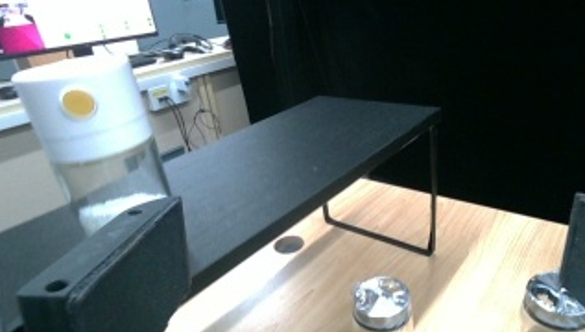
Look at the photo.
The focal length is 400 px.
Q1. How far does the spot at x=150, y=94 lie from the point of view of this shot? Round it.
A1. It's roughly 171 cm from the lens.

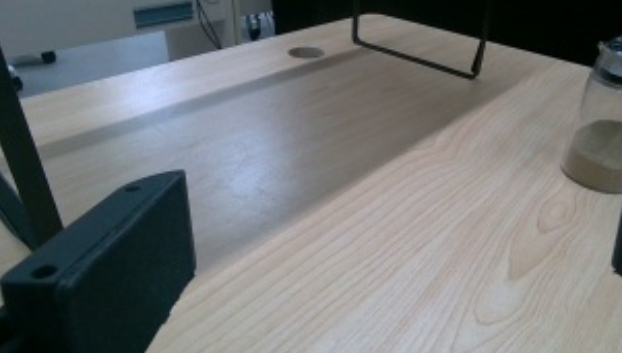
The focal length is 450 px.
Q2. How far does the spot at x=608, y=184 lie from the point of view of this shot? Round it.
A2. It's roughly 37 cm from the lens.

